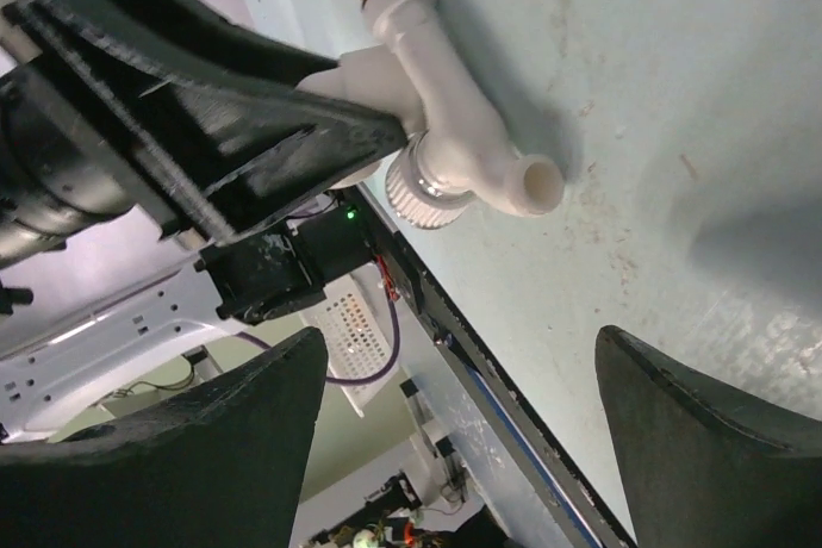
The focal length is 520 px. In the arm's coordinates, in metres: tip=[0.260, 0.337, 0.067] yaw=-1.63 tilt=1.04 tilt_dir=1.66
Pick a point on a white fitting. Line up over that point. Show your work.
White fitting: at (462, 160)
Spot straight below the gripper: (614, 247)
Offset right in the image: about -0.051 m
Offset up in the image: about 0.009 m
Image right, in the arm's axes = (cos(yaw), sin(yaw)) = (cos(-1.63), sin(-1.63)) = (-0.059, -0.998)
Image up, in the arm's axes = (-sin(yaw), cos(yaw)) = (0.998, -0.059)
Move = offset right * image right + offset up * image up = -0.051 * (-0.059, -0.998) + 0.009 * (0.998, -0.059) = (0.012, 0.050) m
Goal = tip + move = (0.260, 0.337) + (0.012, 0.050) = (0.272, 0.387) m
Length of the move = sqrt(0.012^2 + 0.050^2) = 0.051 m
Lined up already (within 0.02 m)? 0.051 >= 0.02, so no
